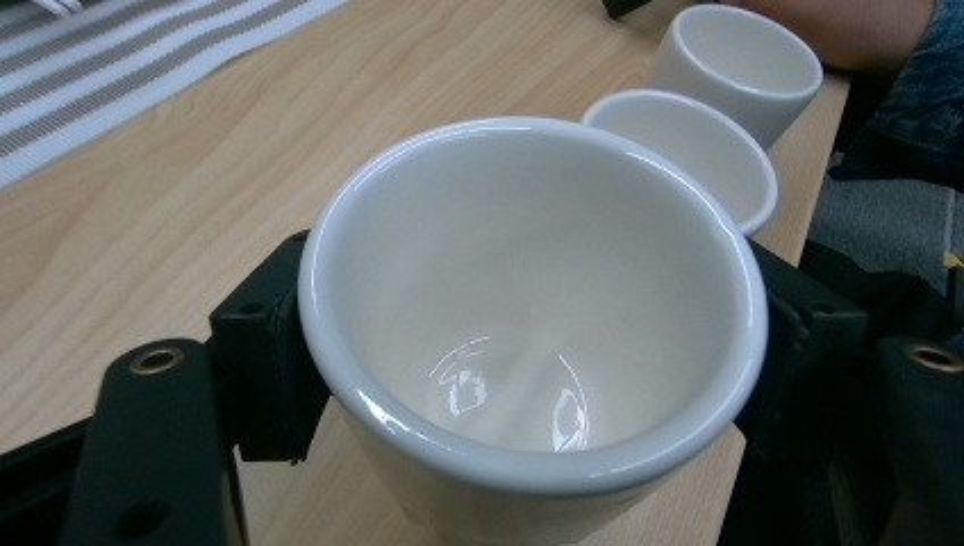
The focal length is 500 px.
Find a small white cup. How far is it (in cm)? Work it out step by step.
Position in the image: (665, 119)
Endpoints: (618, 94), (777, 203)
Size in the image = sqrt((777 - 618)^2 + (203 - 94)^2) = 193 px
Physical size: about 6.0 cm
Depth = focal length * physical size / size in the image = 500 * 6.0 / 193 = 15.5 cm
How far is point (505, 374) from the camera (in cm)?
12.8
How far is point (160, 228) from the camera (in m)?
0.189
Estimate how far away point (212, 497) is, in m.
0.050
